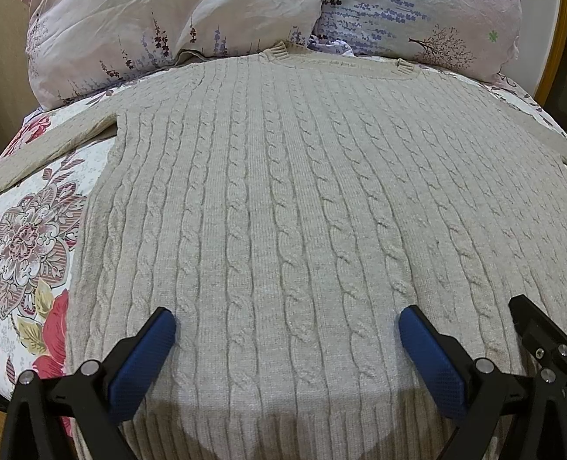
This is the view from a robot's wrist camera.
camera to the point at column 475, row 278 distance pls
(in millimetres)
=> 116 mm
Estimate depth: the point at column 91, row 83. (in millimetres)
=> 308 mm
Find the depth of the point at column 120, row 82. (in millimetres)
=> 331 mm
